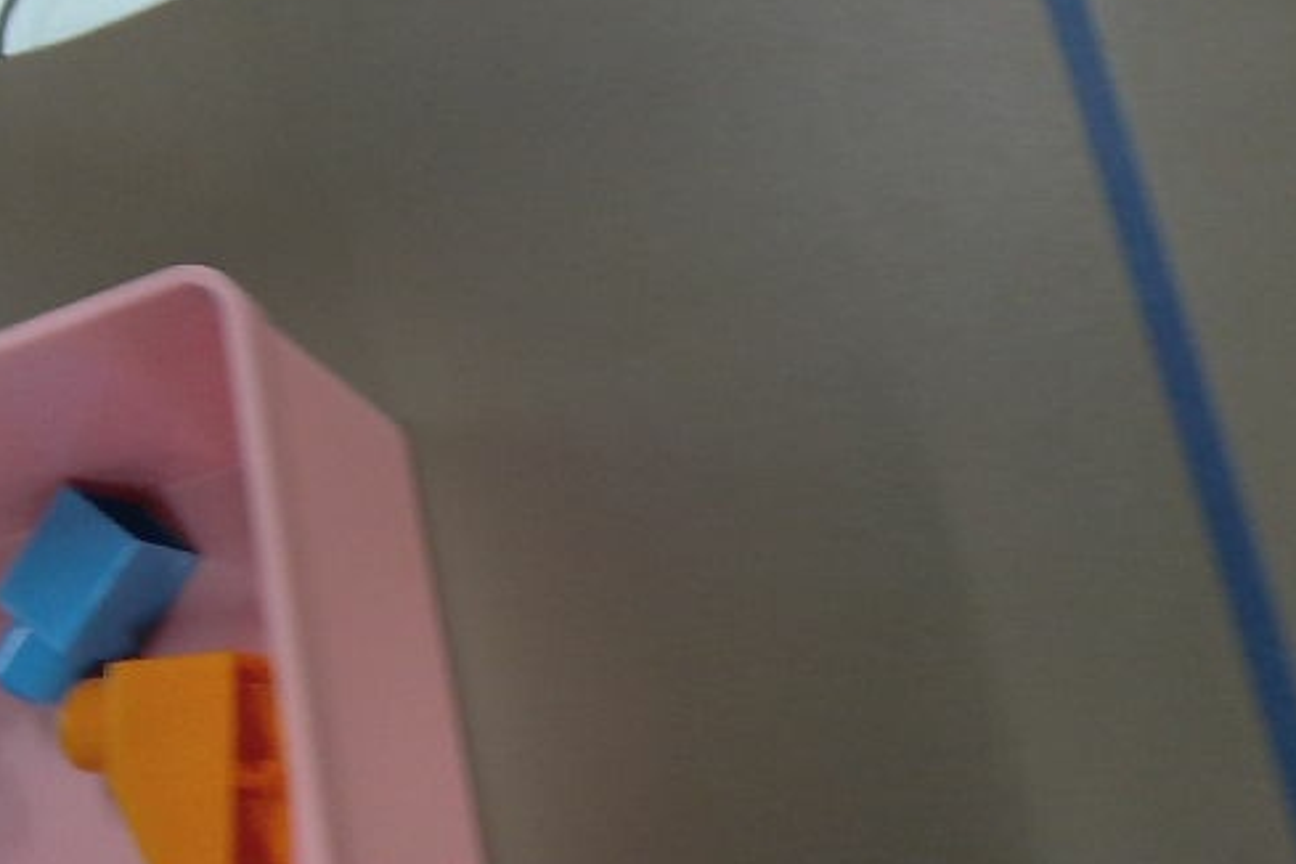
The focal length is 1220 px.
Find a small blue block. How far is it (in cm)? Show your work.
Position in the image: (104, 568)
Edges: (23, 695), (139, 509)
Apparent size = √((139 − 23)² + (695 − 509)²) = 219 px
Actual size ≈ 6.0 cm
Distance from the camera = focal length × actual size / apparent size = 1220 × 6.0 / 219 = 33.4 cm
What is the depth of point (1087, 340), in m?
0.307
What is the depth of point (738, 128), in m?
0.341
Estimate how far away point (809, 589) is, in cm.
31.6
